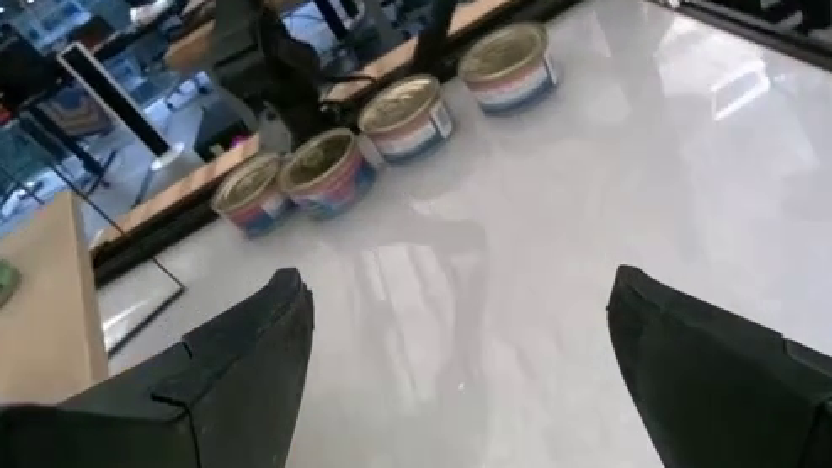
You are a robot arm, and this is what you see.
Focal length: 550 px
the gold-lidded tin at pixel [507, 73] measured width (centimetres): 7.4
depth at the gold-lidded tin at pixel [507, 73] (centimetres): 46.3
